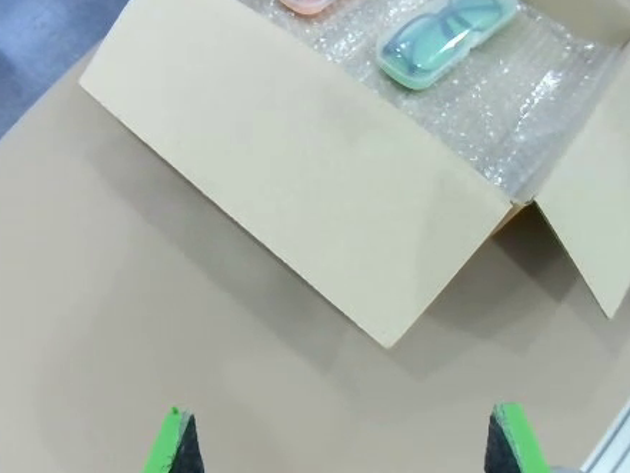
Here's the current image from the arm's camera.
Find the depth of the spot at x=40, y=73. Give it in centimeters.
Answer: roughly 151.1 centimeters
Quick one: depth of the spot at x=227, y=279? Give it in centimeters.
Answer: roughly 40.7 centimeters
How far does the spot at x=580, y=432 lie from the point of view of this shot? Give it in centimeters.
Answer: roughly 37.2 centimeters
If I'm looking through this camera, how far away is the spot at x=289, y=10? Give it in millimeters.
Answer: roughly 462 millimeters
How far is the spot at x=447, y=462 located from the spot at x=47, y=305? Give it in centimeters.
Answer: roughly 35.5 centimeters
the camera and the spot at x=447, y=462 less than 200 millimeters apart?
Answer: no
